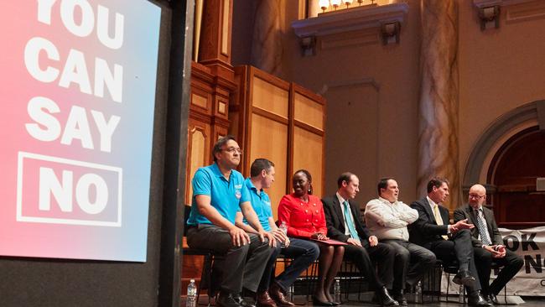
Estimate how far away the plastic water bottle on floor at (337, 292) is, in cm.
565.6
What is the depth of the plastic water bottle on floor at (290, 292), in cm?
531.6
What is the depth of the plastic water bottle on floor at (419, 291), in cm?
606.2
